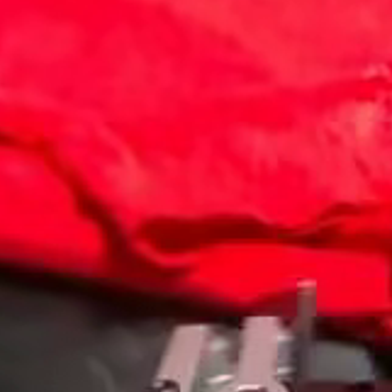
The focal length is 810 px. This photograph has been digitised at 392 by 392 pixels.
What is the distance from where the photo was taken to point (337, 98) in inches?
12.13

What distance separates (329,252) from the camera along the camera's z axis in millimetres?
267

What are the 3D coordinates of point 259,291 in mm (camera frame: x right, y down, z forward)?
(22, 32, 275)

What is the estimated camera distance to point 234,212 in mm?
272

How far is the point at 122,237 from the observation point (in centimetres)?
27.7

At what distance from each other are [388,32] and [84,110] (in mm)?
141

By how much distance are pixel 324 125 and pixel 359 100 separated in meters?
0.020

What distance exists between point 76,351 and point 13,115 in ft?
0.339

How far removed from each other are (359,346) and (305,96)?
10.0 centimetres

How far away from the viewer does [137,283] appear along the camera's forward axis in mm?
278

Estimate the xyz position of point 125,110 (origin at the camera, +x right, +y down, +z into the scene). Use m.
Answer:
(-0.026, -0.034, 0.331)

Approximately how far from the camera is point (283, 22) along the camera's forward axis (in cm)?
37.3

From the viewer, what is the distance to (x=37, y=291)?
294 millimetres

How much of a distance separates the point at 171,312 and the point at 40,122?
3.77 inches

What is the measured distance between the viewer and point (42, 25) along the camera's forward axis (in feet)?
1.266

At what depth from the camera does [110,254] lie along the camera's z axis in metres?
0.281

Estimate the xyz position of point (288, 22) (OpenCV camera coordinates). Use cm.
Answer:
(4.4, -8.1, 37.2)
